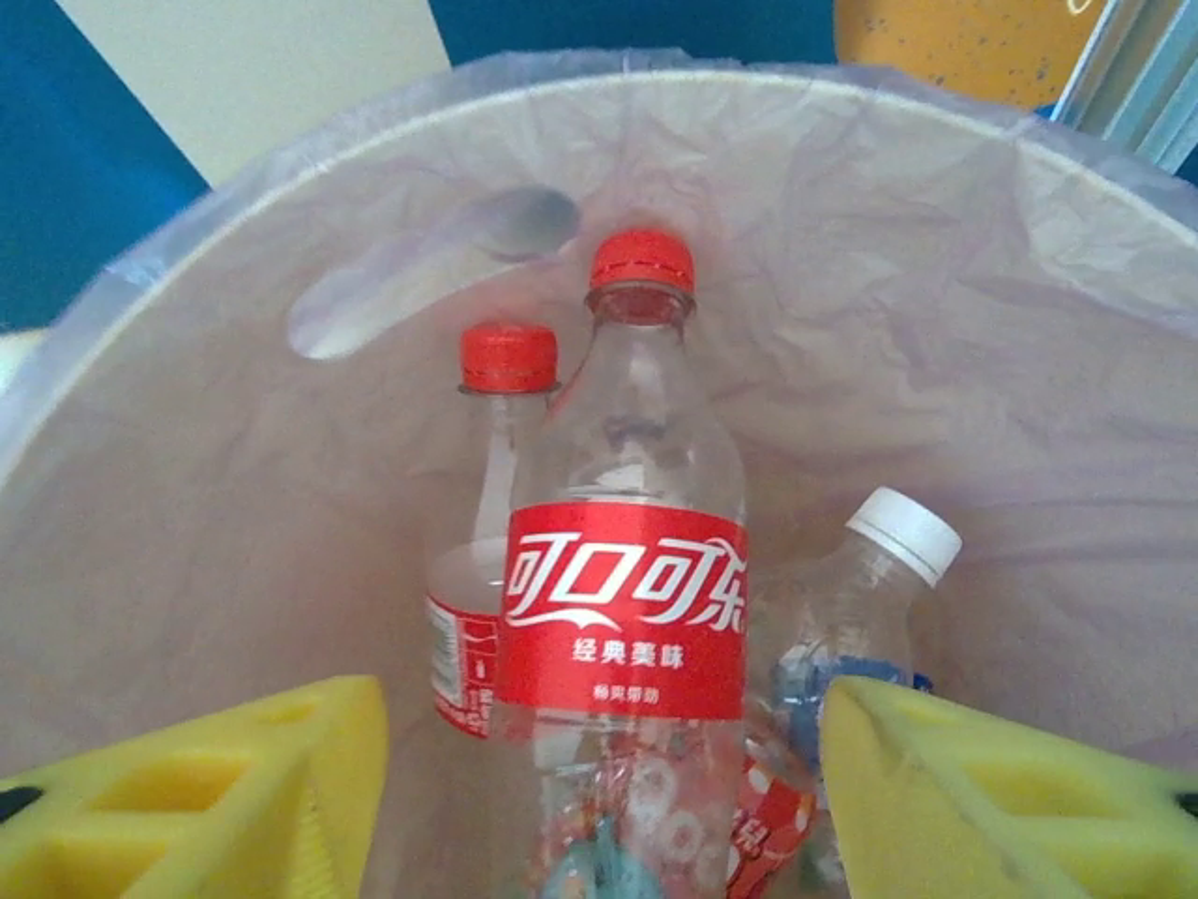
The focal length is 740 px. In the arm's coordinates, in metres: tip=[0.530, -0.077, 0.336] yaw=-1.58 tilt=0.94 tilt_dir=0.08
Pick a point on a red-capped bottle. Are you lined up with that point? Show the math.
Red-capped bottle: at (628, 600)
Where the gripper would land, going straight down: (647, 755)
Offset right in the picture ≈ -0.002 m
Offset up in the picture ≈ 0.032 m
Picture right, in the arm's axes = (cos(yaw), sin(yaw)) = (cos(-1.58), sin(-1.58)) = (-0.009, -1.000)
Picture up, in the arm's axes = (-sin(yaw), cos(yaw)) = (1.000, -0.009)
Move = offset right × picture right + offset up × picture up = -0.002 × (-0.009, -1.000) + 0.032 × (1.000, -0.009) = (0.032, 0.002) m
Goal = tip + move = (0.530, -0.077) + (0.032, 0.002) = (0.562, -0.075) m
Length of the move = √(0.032² + 0.002²) = 0.032 m
Lined up (within 0.02 m)? 0.032 ≥ 0.02, so no
